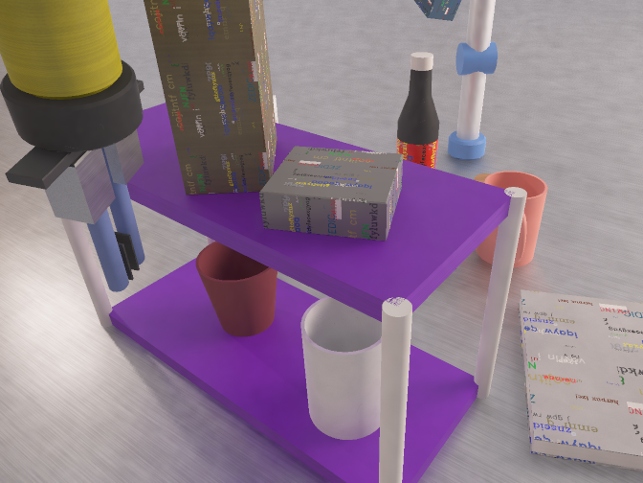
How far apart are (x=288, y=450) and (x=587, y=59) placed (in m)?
1.470

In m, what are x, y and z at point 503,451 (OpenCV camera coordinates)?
(0.161, 0.186, 0.453)

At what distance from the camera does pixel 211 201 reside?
15.57 inches

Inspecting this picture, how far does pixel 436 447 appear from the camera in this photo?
1.467 feet

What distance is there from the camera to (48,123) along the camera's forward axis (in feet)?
0.814

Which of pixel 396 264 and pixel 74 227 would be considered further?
pixel 74 227

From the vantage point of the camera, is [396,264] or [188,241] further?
[188,241]

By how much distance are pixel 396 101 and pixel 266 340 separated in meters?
0.836

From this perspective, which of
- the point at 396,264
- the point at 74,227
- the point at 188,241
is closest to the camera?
the point at 396,264

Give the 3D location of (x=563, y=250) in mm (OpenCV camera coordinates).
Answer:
(332, 13, 699)

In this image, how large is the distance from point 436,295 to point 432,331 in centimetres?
6.4

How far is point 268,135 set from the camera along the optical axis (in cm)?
40.9

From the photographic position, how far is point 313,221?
1.134 feet

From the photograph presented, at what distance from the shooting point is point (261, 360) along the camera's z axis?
54.0cm

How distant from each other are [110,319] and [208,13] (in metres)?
0.406

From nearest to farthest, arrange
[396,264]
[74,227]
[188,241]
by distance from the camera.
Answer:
[396,264] → [74,227] → [188,241]

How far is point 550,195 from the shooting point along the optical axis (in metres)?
0.829

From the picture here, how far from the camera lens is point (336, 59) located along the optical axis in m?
1.559

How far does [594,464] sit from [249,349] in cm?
34.1

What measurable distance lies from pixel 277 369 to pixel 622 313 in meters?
0.381

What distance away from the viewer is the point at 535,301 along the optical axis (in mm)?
585

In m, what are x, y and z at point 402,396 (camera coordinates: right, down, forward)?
(0.049, 0.094, 0.315)
